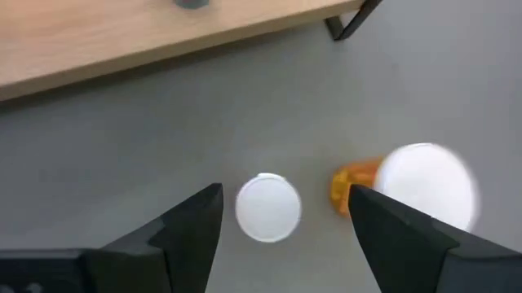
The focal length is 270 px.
What is the distance between the camera and the white cap at (267, 200)? Use mm. Leave out the unit. -> 111
How far should the jaws open to grab the white cap at (267, 200)? Use mm. Leave out the unit. -> 28
